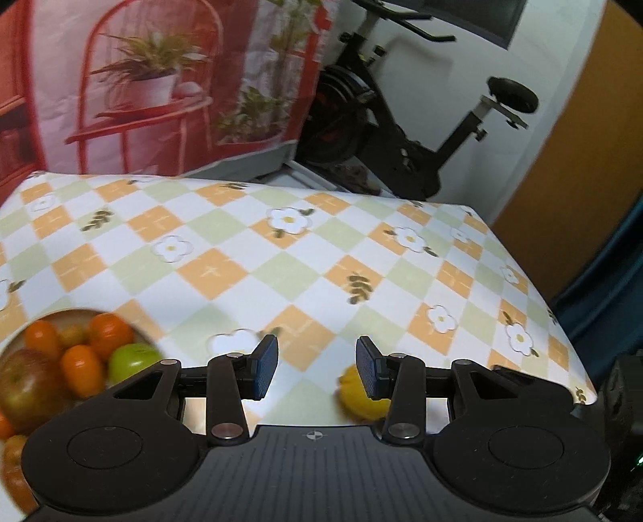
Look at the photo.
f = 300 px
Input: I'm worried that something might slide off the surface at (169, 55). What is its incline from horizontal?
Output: 90 deg
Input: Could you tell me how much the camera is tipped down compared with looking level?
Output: 42 deg
